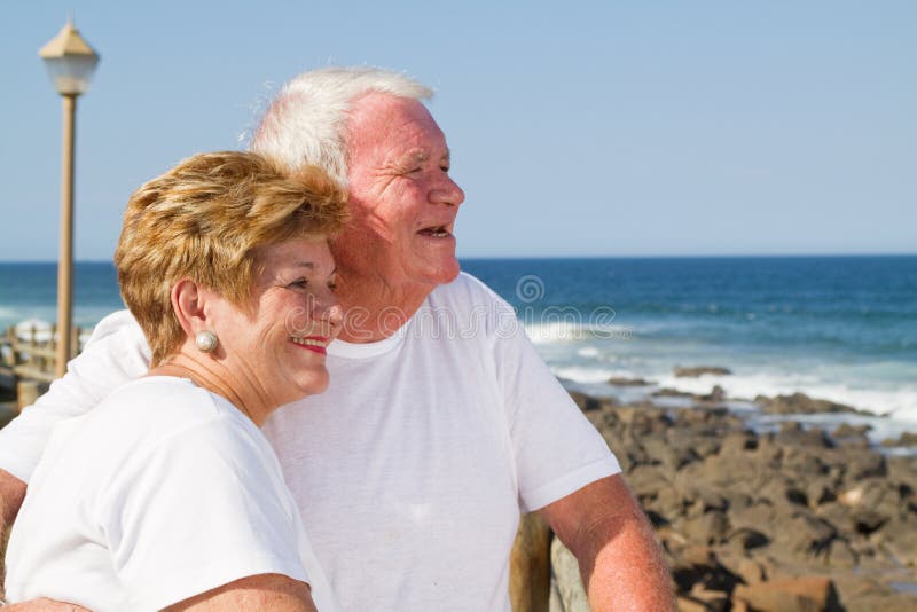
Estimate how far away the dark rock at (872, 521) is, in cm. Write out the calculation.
Edge pixels: (851, 519), (889, 519)
Real span: about 35.1 cm
Apparent span = 889 - 851 = 38 px
Focal length: about 1050 px
Depth = focal length * real span / apparent span = 1050 * 35.1 / 38 = 969.9 cm
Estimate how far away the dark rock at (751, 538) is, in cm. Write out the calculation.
Edge pixels: (729, 534), (768, 544)
Real span: about 35.0 cm
Apparent span = sqrt((768 - 729)^2 + (544 - 534)^2) = 40 px
Depth = focal length * real span / apparent span = 1050 * 35.0 / 40 = 918.8 cm
